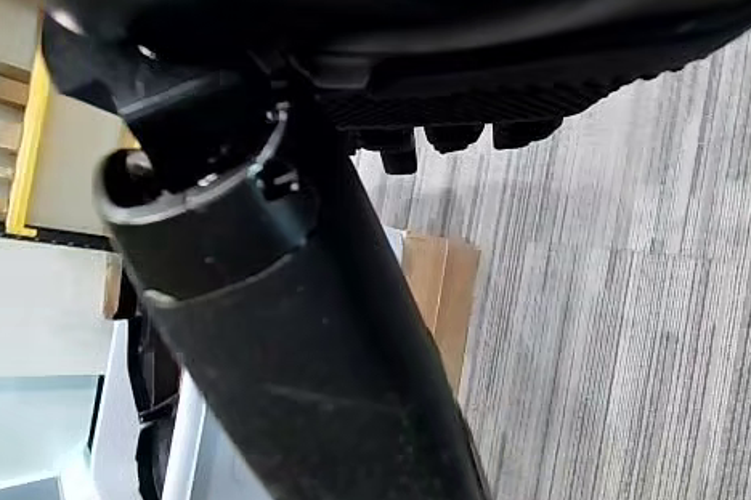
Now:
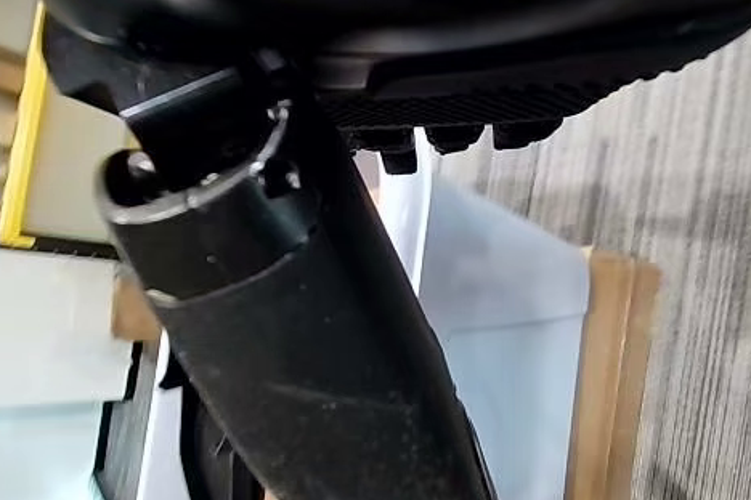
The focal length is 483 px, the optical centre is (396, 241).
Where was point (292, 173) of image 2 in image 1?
on the gripper
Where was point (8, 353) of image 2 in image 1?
[13, 332]
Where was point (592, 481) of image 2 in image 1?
hidden
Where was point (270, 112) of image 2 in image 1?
on the gripper
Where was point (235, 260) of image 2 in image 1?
on the gripper
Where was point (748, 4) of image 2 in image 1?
on the gripper
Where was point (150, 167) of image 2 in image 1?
on the gripper
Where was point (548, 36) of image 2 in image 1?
on the gripper
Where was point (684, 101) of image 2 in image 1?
hidden
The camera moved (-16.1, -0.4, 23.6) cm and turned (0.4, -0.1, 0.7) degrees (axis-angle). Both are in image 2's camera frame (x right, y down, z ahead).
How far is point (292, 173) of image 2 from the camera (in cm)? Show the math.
Match in image 1: it moves with the camera, so can't triangulate
Depth by eye ~ 6.1 cm
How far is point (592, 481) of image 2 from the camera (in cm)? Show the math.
Match in image 1: hidden, so can't triangulate
Depth by eye ~ 53.1 cm
